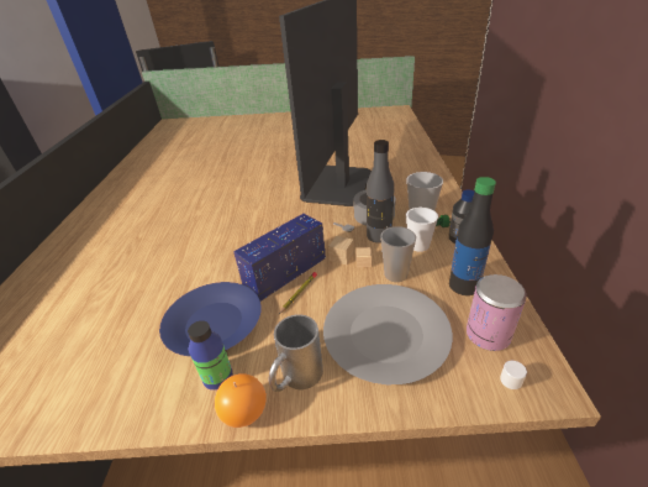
Question: In three-dimensional space, how far apart are the plate seen at column 388, row 334 and the can seen at column 495, row 312? (Unit: cm) Return JSON.
Answer: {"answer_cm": 18.4}

Question: Quick one: depth of the can seen at column 495, row 312? (Unit: cm) Return JSON.
Answer: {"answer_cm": 56.5}

Question: What's the z-distance of the surface at column 304, row 252 from the camera? (Unit: cm) Return JSON.
Answer: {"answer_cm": 78.5}

Question: does the box seen at column 280, row 255 sit further than 170 cm away from the lens
Return JSON.
Answer: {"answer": false}

Question: How much is the distance from the cup seen at column 423, row 194 to the box seen at column 280, row 255? (Unit: cm) Return JSON.
Answer: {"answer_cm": 37.2}

Question: Say the depth of the plate seen at column 388, row 334. (Unit: cm) Return JSON.
Answer: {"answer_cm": 65.9}

Question: For the log: distance between the surface at column 379, row 292 and the surface at column 300, row 289? (Unit: cm) Return JSON.
Answer: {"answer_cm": 15.6}

